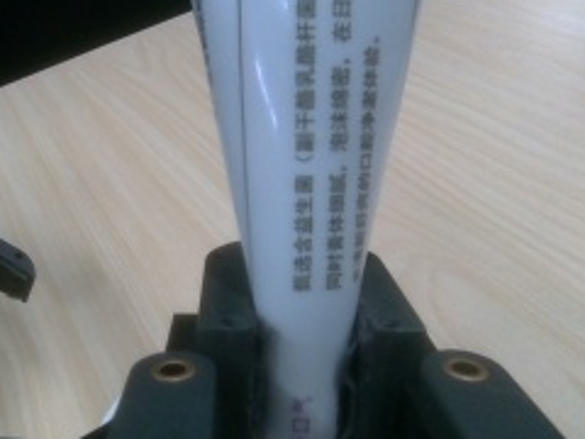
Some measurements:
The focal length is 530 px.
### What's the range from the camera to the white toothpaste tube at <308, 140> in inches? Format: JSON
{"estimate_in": 2.6}

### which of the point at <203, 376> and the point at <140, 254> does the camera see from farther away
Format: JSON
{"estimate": "point at <140, 254>"}

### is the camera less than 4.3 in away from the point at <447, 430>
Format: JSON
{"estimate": true}

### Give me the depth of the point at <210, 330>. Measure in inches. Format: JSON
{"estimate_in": 2.9}

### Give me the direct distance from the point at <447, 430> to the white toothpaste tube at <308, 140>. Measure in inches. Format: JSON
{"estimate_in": 1.5}

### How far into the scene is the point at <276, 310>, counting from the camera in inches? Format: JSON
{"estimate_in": 3.0}

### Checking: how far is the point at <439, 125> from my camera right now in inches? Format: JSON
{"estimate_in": 12.9}

